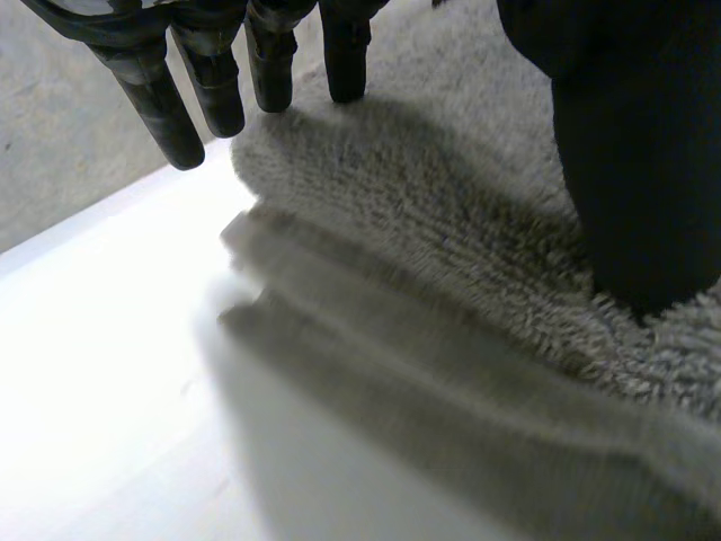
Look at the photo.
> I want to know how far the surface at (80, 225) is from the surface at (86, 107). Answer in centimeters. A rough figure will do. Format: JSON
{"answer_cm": 15}
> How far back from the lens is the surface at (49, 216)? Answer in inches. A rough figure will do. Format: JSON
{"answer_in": 22}
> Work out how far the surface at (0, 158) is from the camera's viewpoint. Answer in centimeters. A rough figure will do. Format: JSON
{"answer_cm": 52}
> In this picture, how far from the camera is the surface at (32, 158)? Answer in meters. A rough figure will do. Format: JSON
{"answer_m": 0.53}
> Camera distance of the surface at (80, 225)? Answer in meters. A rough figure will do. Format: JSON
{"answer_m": 0.56}
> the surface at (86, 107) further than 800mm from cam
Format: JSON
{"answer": false}
